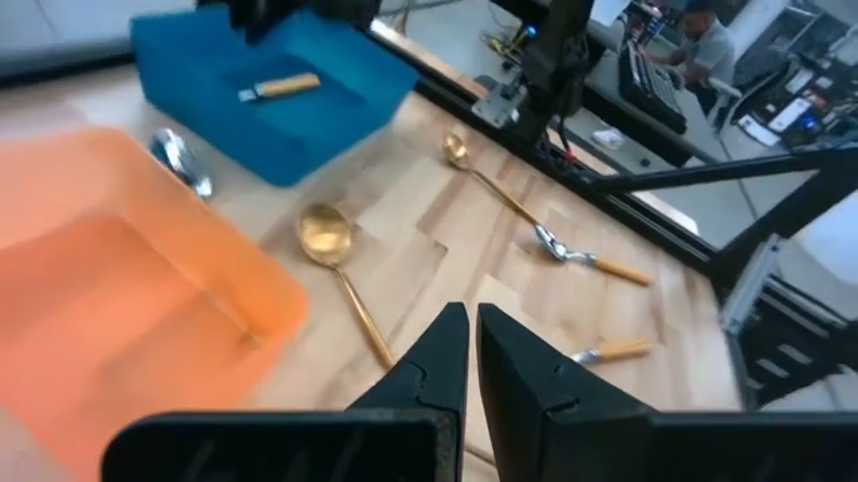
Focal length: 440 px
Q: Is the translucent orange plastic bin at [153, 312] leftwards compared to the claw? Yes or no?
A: Yes
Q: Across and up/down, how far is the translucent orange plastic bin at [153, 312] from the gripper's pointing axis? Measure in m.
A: Left: 0.188 m, down: 0.078 m
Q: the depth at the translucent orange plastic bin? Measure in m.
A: 0.273 m
